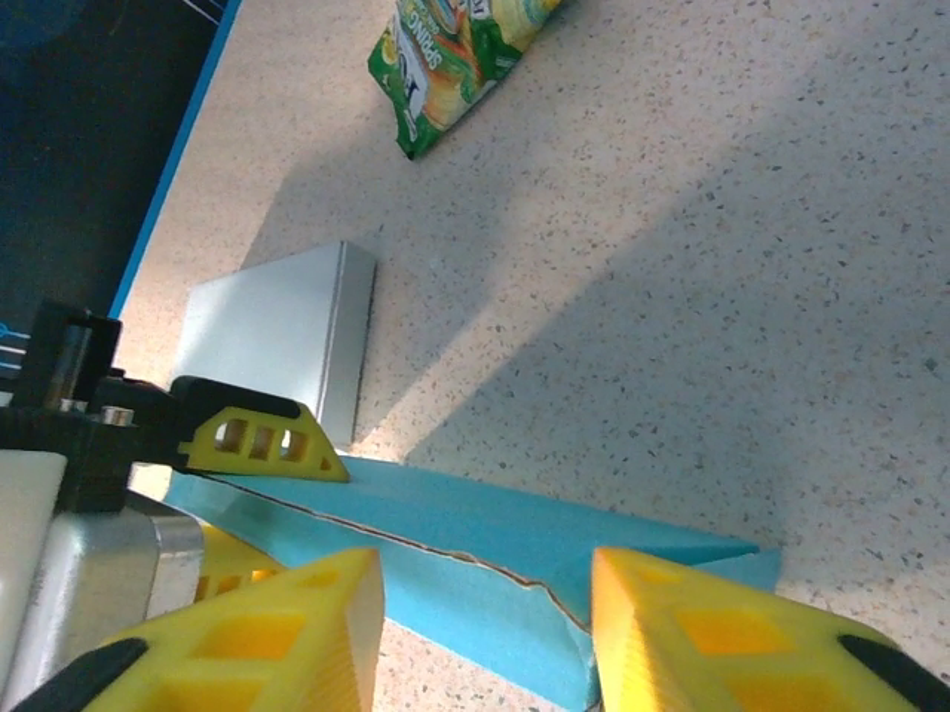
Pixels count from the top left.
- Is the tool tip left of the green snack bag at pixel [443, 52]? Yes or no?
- No.
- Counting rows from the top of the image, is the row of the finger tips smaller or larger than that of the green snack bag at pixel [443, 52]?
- Larger.
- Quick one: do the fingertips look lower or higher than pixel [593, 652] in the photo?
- Higher.
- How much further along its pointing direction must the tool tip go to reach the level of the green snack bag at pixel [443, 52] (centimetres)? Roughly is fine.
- Roughly 34 centimetres.
